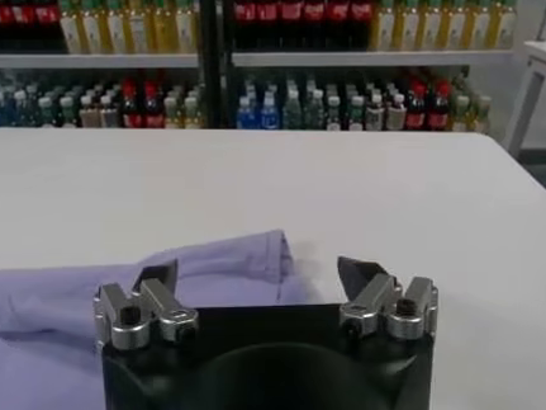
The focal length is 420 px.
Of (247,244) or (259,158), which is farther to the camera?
(259,158)

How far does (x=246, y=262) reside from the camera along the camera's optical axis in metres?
0.367

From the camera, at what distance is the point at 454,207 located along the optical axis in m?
0.445

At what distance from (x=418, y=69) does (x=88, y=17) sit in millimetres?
1130

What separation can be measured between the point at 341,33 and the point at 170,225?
43.52 inches

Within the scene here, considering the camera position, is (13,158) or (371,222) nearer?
(371,222)

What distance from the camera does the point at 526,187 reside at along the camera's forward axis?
48.0 centimetres

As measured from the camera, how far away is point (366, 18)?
1.291 metres

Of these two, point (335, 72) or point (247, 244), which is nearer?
point (247, 244)

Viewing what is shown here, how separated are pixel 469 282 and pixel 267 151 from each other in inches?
11.75

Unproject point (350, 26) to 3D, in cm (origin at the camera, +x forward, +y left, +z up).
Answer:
(130.5, -24.0, 55.5)

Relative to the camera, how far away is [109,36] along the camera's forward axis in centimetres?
131.7

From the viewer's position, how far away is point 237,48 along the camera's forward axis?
1.315 metres

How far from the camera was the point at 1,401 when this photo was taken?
26.0 cm

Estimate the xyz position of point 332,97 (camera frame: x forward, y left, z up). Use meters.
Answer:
(1.405, -0.199, 0.359)

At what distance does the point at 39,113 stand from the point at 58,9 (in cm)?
35.9

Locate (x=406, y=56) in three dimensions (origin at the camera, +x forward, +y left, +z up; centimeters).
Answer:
(130.3, -41.3, 46.0)

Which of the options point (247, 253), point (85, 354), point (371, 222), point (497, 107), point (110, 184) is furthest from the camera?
point (497, 107)

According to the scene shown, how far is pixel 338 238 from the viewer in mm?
403

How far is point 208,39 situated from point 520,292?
3.596 ft

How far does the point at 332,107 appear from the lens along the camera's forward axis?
55.01 inches

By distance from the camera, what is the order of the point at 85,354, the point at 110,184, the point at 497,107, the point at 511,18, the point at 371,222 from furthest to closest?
the point at 497,107 > the point at 511,18 > the point at 110,184 > the point at 371,222 > the point at 85,354

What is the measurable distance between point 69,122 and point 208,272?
4.285ft
